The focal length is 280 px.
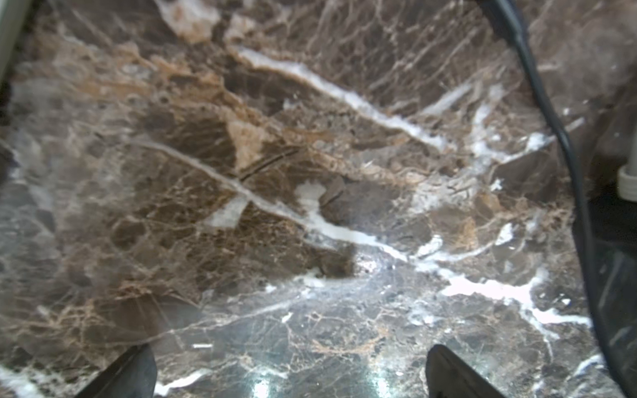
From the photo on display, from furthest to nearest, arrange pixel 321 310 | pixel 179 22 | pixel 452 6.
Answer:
pixel 321 310 > pixel 452 6 > pixel 179 22

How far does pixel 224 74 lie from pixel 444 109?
0.078 metres

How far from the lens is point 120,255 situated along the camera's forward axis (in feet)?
0.275

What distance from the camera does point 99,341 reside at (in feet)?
0.294

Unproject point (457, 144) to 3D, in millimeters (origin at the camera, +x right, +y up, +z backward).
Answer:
(52, 19, -114)

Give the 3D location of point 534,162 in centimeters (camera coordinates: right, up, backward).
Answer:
(9.0, 1.4, -13.0)

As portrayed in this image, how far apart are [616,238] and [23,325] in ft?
0.865

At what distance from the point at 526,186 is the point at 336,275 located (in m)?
0.091

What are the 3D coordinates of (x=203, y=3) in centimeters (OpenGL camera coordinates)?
(-3.1, 4.9, -7.3)

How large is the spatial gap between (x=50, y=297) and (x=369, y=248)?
0.113m

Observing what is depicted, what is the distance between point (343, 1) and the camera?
0.085 metres

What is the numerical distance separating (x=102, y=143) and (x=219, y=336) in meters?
0.076

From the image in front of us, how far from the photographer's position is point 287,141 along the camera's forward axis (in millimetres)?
92

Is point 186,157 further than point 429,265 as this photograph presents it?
No

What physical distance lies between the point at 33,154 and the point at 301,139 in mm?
77

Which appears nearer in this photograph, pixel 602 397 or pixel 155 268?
pixel 155 268

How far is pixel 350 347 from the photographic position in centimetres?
12.9

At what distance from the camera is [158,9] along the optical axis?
7.0 cm

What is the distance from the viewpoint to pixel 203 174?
0.085 meters

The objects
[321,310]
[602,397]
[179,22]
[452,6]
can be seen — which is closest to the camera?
[179,22]

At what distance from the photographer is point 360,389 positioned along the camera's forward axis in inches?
5.52

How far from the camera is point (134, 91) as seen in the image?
0.073m

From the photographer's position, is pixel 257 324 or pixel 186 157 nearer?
pixel 186 157
